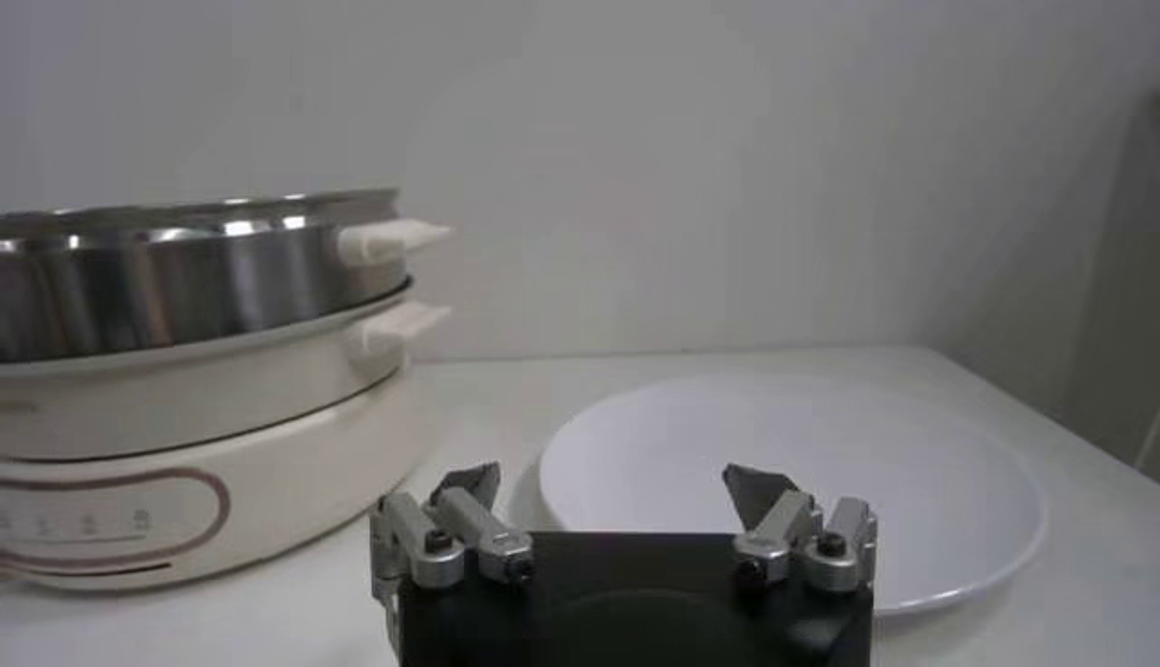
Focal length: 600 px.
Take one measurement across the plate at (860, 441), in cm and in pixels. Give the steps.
Real span: about 30.4 cm
Opposite edges: (575, 417), (1038, 543)
Span in pixels = sqrt((1038 - 575)^2 + (543 - 417)^2) = 480 px
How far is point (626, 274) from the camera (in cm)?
71.2
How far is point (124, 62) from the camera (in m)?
0.698
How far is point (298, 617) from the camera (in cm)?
32.7
